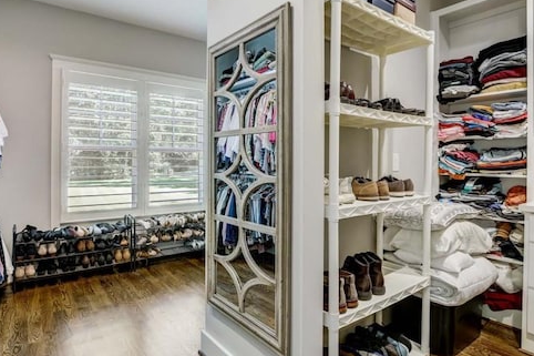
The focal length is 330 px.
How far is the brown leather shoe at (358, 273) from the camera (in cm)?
166.0
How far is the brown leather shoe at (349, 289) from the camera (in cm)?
156.4
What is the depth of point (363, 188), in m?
1.67
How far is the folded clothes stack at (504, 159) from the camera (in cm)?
243.4
